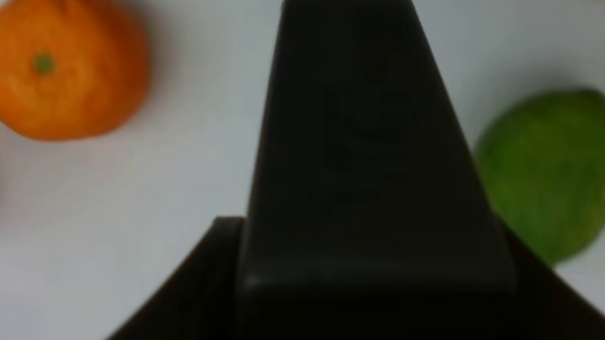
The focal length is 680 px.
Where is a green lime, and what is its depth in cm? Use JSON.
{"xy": [554, 170], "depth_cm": 29.0}
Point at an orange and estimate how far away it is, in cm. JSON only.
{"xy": [64, 60], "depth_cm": 29.9}
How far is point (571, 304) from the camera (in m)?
0.086
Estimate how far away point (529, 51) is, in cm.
35.3
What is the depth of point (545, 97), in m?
0.316
